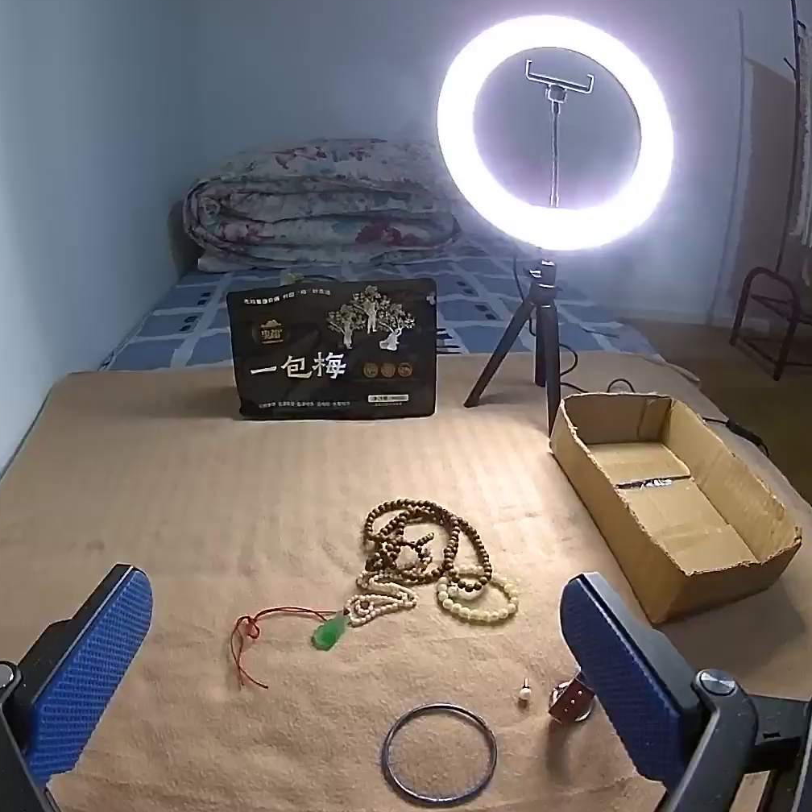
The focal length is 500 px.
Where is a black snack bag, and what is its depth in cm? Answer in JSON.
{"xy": [336, 351], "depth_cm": 56.8}
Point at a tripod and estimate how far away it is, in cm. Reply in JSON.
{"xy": [554, 139], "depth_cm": 42.2}
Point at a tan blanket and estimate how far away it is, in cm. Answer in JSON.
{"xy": [226, 504], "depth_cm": 46.0}
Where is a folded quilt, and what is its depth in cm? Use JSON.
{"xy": [317, 205], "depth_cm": 114.7}
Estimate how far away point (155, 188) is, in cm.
100.7
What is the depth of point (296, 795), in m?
0.24
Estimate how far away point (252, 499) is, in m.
0.47
